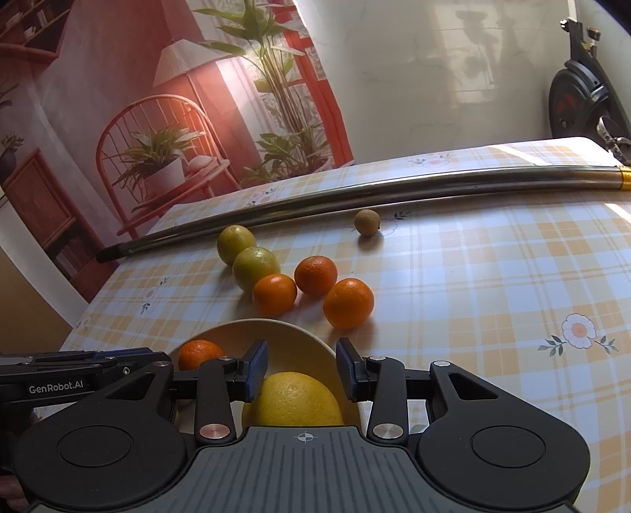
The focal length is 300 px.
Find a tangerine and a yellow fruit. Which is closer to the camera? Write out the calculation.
Tangerine: at (316, 273), depth ≈ 24.9 cm
Yellow fruit: at (235, 237), depth ≈ 32.2 cm
Compare the depths: 24.9 < 32.2
Answer: tangerine
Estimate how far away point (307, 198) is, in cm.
35.1
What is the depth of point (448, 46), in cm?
84.5
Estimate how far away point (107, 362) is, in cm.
14.9
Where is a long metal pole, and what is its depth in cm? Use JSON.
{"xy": [542, 177], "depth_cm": 22.8}
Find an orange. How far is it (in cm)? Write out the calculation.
Location: (349, 303)
Opposite edges: (329, 322), (367, 285)
Size in pixels = √((367 - 329)² + (322 - 285)²) = 53 px
Real size ≈ 3.9 cm
Distance from the camera = focal length · real size / size in pixels = 300 · 3.9 / 53 = 22.1 cm
